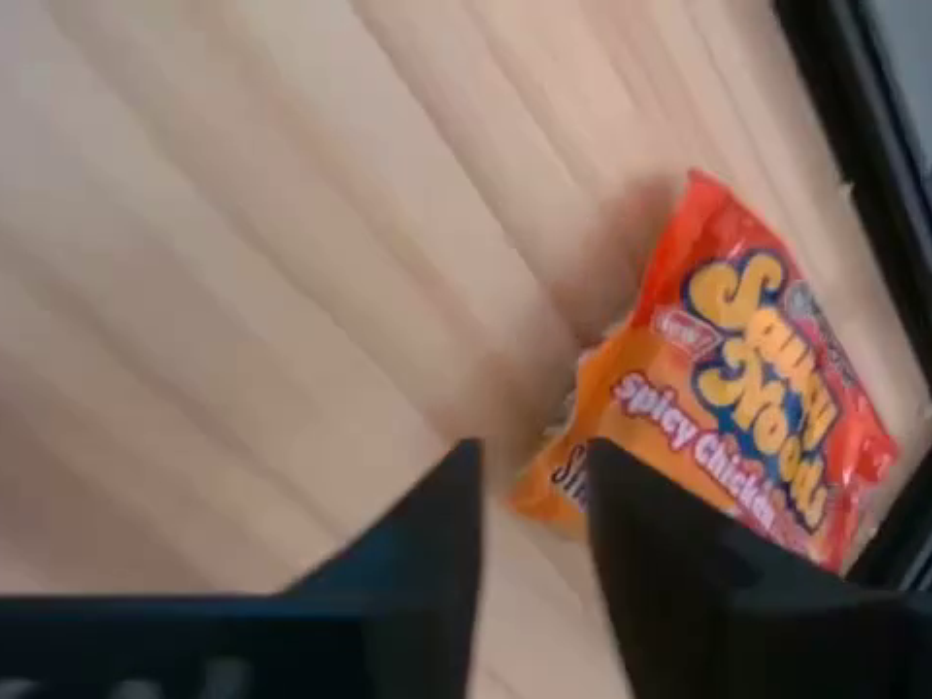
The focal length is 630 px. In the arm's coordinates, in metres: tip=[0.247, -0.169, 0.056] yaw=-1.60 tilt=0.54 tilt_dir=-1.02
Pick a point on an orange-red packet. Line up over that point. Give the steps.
Orange-red packet: at (721, 389)
Spot straight below the gripper: (410, 406)
Error right in the picture ≈ 0.081 m
Error up in the picture ≈ 0.003 m
Picture right, in the arm's axes = (cos(yaw), sin(yaw)) = (cos(-1.60), sin(-1.60)) = (-0.029, -1.000)
Picture up, in the arm's axes = (-sin(yaw), cos(yaw)) = (1.000, -0.029)
Move = error right × picture right + error up × picture up = 0.081 × (-0.029, -1.000) + 0.003 × (1.000, -0.029) = (0.001, -0.081) m
Target = tip + move = (0.247, -0.169) + (0.001, -0.081) = (0.248, -0.250) m
Distance to move = √(0.001² + (-0.081)²) = 0.081 m
Lined up before moving (within 0.02 m)? 0.081 ≥ 0.02, so no
